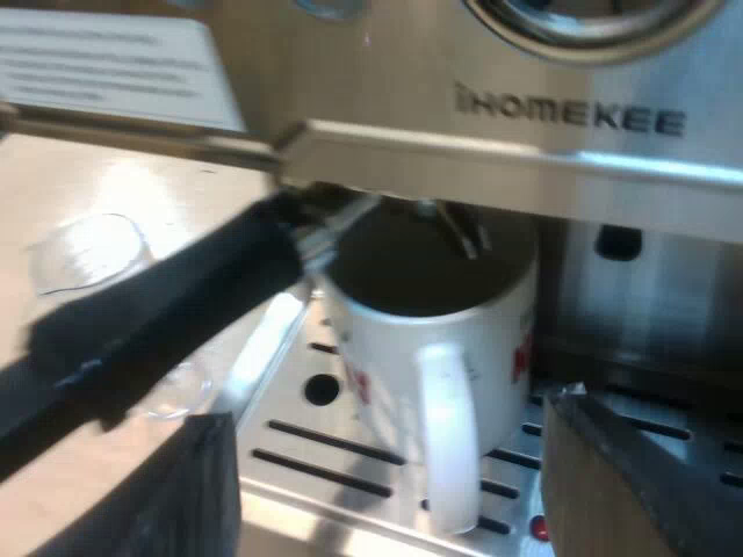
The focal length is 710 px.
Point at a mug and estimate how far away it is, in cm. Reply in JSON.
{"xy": [434, 353], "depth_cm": 23.6}
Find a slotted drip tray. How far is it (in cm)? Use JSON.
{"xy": [323, 486], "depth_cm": 29.7}
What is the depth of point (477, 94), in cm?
13.3
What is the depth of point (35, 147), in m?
0.60
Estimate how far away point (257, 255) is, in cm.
19.1
